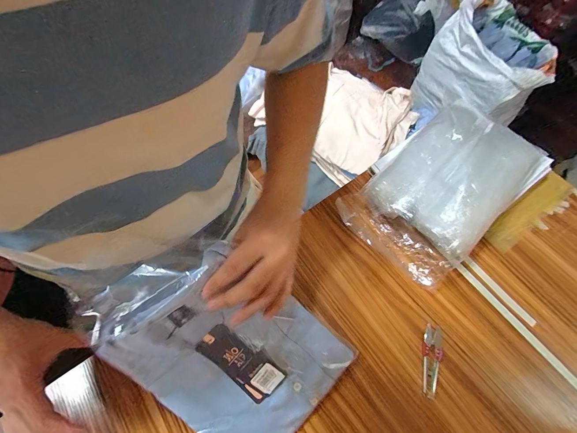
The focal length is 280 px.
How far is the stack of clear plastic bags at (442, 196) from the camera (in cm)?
47.7
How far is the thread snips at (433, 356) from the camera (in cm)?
41.2
